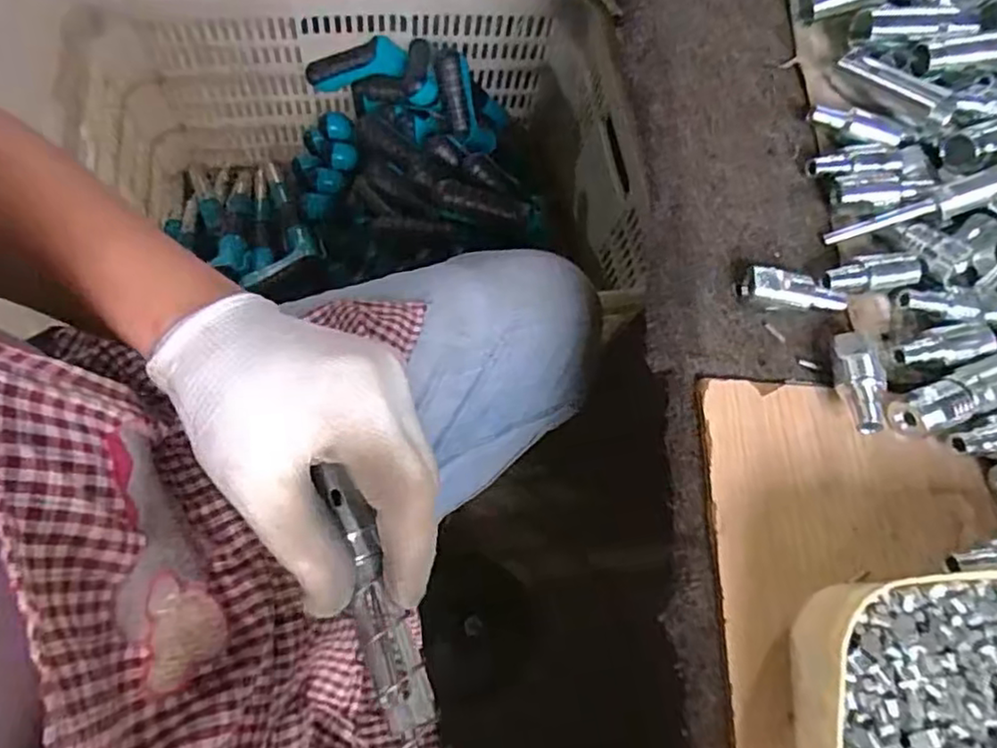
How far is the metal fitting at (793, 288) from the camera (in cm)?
34.2
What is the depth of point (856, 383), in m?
0.31
